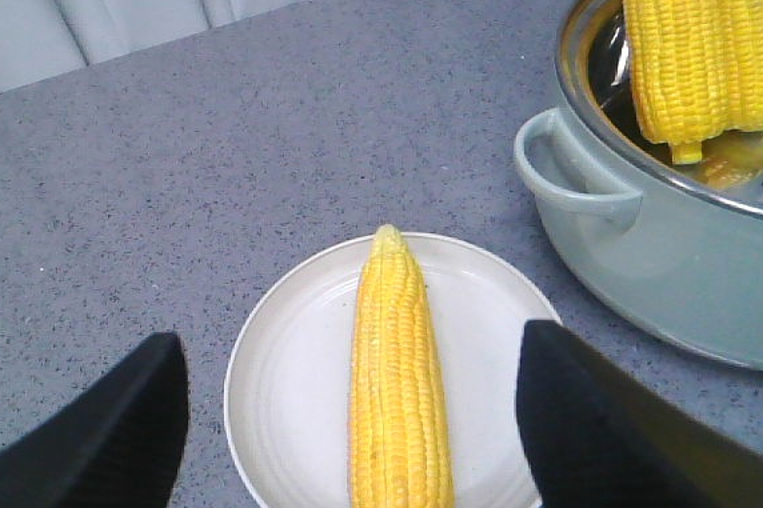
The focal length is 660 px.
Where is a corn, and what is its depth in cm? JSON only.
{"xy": [402, 491], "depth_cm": 30.7}
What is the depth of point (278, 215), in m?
0.502
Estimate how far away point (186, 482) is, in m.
0.376
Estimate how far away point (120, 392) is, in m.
0.093
